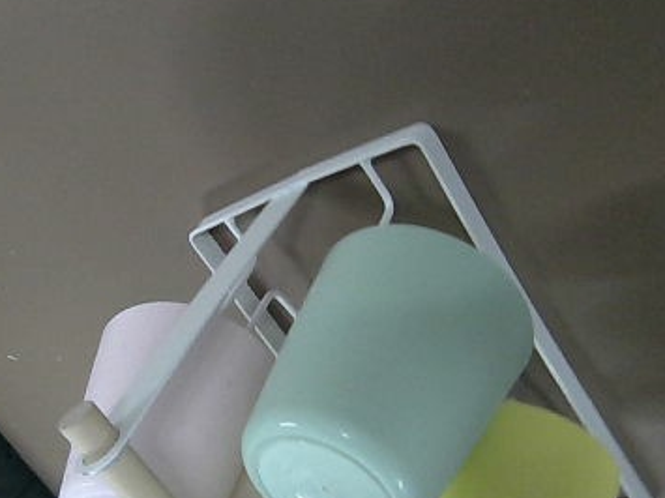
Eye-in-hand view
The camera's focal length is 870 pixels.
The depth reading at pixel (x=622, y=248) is 35.4 cm.
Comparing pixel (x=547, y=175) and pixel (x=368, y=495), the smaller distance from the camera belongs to pixel (x=368, y=495).
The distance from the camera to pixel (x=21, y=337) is 54.5 cm.
